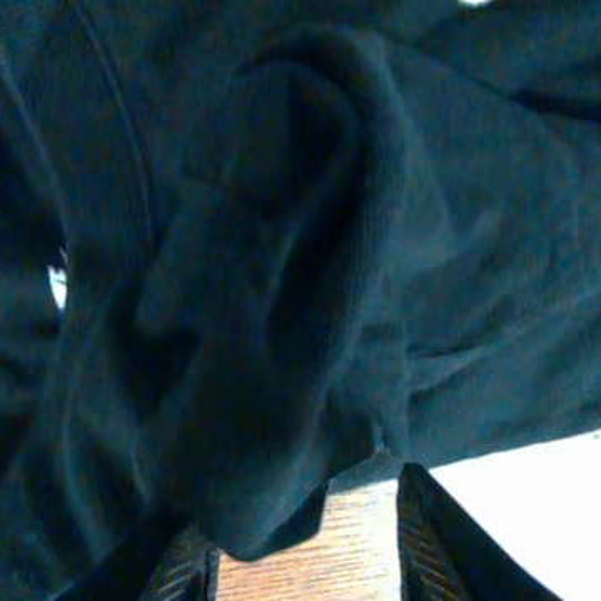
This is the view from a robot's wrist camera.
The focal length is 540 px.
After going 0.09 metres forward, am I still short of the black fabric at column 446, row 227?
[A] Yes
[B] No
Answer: [B]
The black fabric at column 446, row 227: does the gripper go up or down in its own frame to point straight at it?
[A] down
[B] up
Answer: [B]
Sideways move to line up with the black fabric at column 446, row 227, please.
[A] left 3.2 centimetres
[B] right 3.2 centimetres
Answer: [B]
